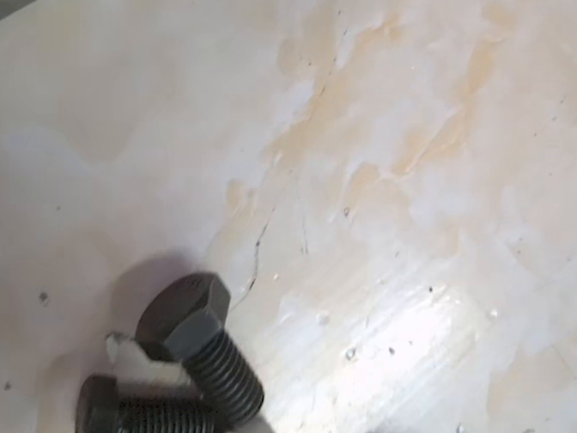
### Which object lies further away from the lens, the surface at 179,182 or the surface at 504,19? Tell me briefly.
It's the surface at 504,19.

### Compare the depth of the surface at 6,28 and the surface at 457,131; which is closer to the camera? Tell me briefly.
The surface at 6,28 is in front.

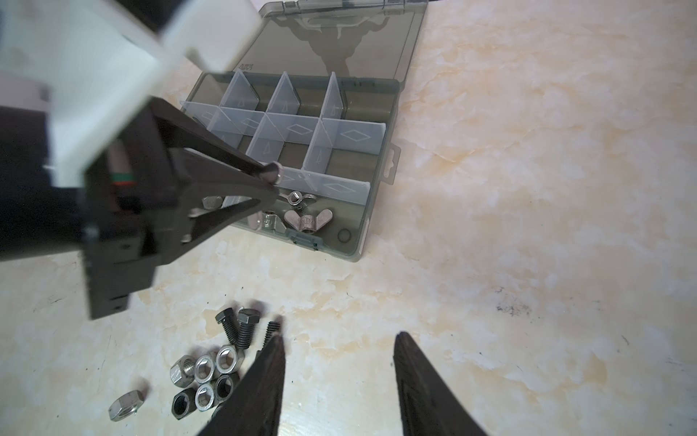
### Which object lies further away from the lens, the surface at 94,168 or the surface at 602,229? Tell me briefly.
It's the surface at 602,229.

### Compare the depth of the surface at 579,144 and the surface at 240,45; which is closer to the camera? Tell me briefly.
The surface at 240,45 is in front.

